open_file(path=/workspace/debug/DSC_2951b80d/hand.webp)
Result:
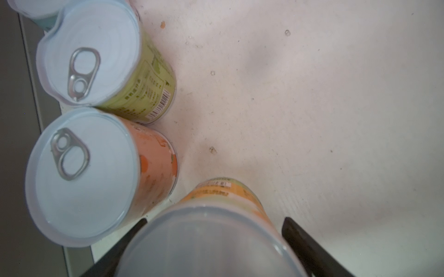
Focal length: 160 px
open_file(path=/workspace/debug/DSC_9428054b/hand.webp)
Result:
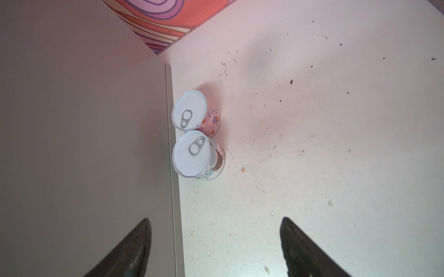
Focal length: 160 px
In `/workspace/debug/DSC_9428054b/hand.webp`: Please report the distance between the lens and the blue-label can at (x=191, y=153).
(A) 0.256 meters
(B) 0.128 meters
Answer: A
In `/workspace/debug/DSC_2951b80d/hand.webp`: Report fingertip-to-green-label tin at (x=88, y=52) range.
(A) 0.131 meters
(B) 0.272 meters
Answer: A
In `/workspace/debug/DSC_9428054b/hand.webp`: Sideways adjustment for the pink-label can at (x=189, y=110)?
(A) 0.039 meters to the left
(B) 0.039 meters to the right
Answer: A
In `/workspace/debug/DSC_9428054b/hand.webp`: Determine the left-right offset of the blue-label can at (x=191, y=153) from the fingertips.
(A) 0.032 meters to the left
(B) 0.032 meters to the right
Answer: A
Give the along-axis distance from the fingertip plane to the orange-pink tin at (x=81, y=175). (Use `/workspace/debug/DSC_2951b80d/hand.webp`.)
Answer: 0.014 meters
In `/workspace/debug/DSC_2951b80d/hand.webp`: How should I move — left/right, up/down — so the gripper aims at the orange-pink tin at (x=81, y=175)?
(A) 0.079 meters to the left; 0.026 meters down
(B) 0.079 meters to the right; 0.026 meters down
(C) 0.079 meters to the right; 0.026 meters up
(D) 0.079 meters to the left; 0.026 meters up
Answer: D
